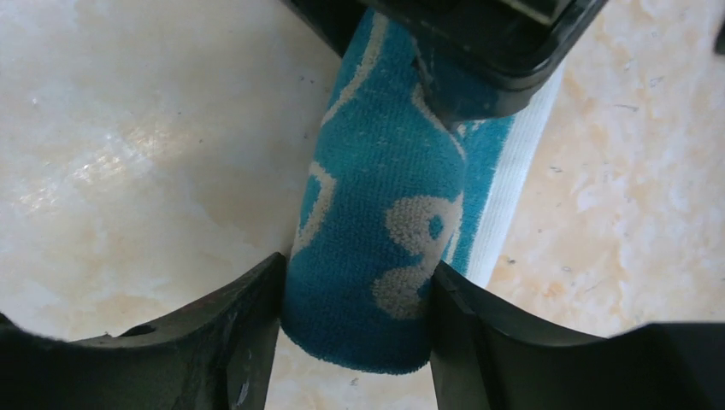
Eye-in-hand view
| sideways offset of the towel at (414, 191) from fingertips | Right 1.8 cm. |
